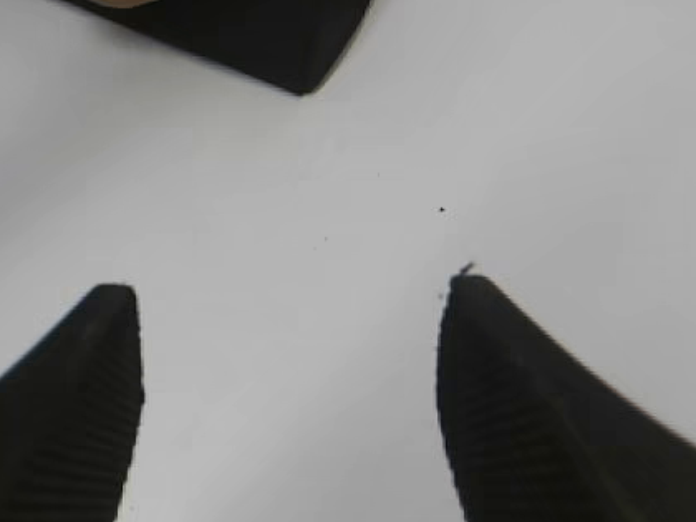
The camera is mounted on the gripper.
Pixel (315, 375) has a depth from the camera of 45.4 cm.
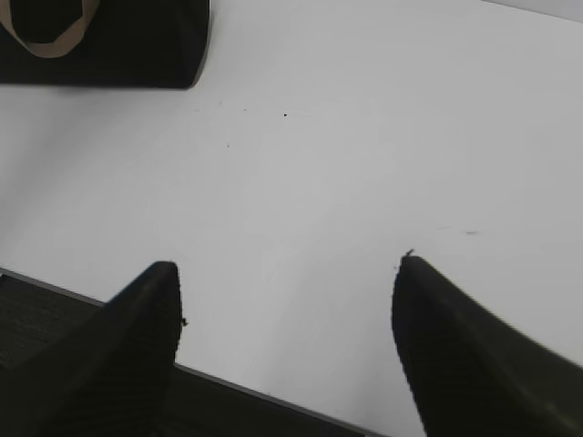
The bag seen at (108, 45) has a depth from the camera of 45.6 cm.
